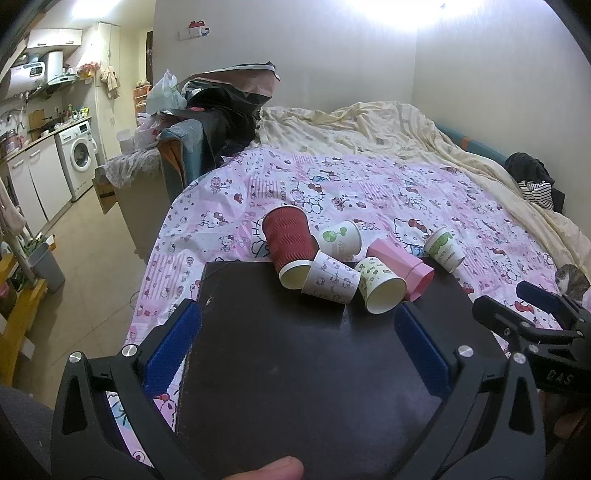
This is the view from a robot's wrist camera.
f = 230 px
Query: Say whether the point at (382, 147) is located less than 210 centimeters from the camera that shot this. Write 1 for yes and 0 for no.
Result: 1
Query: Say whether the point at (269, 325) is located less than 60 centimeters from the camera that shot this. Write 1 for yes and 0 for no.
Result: 1
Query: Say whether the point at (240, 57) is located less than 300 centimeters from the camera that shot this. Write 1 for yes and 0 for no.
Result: 1
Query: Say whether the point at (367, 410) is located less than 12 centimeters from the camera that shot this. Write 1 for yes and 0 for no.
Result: 0
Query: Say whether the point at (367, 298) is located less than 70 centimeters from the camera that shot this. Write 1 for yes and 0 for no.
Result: 1
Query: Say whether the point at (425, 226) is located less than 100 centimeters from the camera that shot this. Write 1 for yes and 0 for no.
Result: 1
